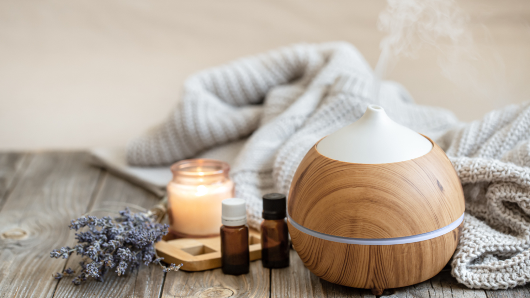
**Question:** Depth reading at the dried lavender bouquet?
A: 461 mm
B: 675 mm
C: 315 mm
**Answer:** B

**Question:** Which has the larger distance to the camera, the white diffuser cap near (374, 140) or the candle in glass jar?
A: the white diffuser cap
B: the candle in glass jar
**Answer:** B

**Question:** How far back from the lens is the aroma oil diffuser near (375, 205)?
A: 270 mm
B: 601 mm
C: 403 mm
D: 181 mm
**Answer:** B

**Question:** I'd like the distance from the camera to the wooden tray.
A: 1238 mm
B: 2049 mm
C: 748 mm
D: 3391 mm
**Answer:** C

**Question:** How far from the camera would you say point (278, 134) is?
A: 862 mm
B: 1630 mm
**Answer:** A

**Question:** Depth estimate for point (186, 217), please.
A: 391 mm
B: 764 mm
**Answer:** B

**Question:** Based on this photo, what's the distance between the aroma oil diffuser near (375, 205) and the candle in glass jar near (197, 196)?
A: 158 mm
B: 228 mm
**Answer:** B

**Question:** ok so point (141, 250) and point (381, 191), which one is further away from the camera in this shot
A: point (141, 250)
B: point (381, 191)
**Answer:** A

